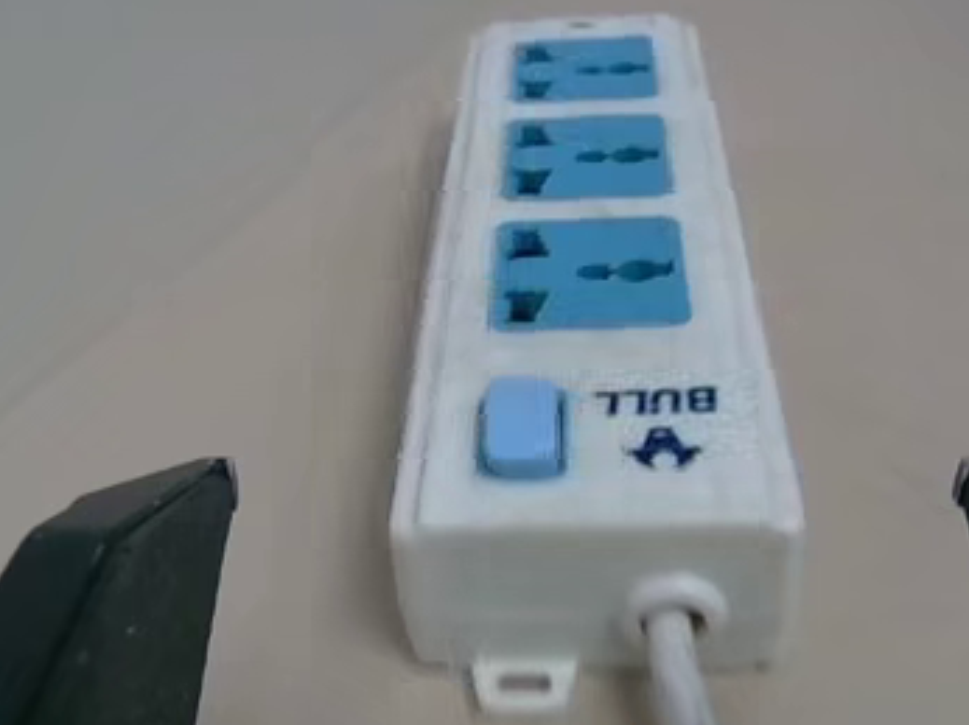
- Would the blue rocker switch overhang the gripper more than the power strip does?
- no
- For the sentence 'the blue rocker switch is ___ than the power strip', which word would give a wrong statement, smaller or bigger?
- bigger
